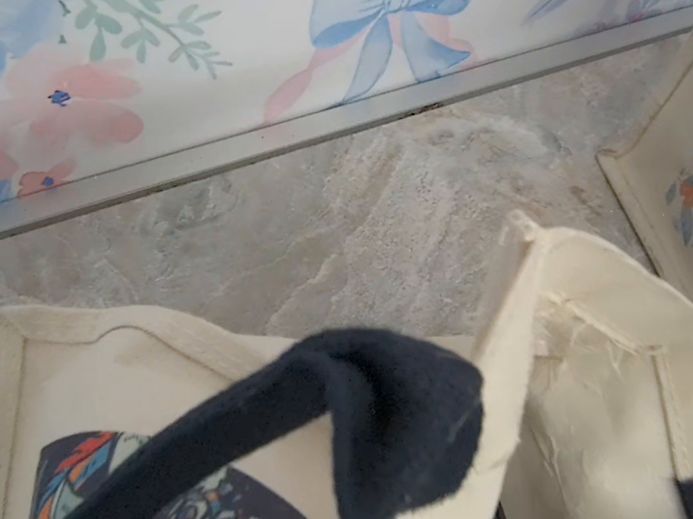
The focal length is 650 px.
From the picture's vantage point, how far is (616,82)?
55.5 cm

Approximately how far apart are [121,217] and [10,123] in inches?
3.31

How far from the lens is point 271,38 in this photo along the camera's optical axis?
0.426 m

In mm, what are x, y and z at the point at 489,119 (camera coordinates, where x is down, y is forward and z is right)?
(-103, 512, 110)

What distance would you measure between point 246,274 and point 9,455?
161mm

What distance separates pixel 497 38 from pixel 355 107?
0.471 ft

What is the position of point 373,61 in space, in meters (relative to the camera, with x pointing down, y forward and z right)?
(-0.142, 0.495, 0.019)

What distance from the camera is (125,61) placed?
1.261 ft

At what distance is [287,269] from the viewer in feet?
1.377

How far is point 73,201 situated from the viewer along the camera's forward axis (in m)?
0.422

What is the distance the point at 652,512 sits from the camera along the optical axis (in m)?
0.240

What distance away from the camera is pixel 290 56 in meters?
0.448

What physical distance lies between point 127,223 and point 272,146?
0.115 metres

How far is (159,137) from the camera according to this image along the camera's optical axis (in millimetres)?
447

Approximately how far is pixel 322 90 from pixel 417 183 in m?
0.101

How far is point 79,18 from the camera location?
0.347 meters

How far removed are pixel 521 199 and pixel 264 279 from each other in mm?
199

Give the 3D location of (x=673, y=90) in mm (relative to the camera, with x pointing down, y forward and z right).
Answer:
(-105, 437, 214)
